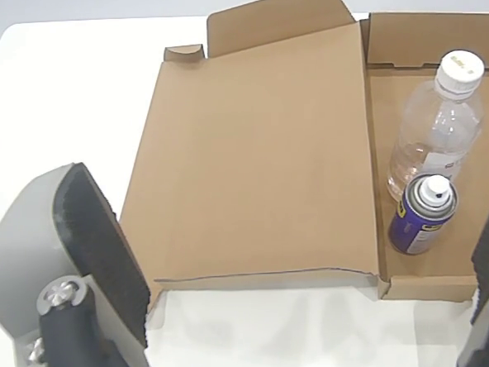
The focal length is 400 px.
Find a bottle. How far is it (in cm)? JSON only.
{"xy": [441, 123], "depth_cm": 30.3}
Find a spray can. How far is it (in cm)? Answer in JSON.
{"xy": [426, 205], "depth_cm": 31.2}
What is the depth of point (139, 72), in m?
0.536
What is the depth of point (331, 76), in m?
0.443
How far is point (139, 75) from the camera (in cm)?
53.3
